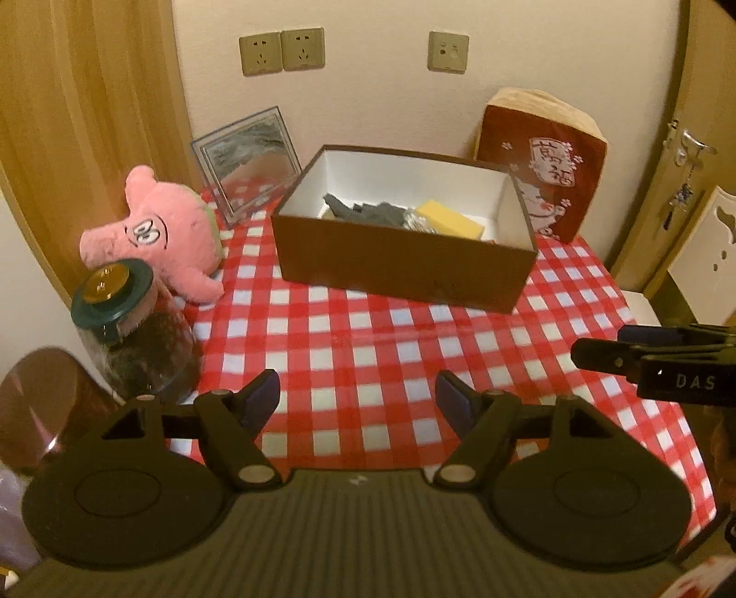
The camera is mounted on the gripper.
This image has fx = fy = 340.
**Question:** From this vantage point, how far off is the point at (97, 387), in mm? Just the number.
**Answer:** 199

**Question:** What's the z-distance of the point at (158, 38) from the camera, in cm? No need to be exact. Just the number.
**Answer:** 43

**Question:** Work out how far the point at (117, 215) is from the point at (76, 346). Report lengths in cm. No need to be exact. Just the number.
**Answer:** 21

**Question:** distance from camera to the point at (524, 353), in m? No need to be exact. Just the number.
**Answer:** 0.42

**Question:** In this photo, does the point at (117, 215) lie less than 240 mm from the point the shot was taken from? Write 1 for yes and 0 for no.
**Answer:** 0

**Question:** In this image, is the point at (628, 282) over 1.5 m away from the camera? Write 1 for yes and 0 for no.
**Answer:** 0

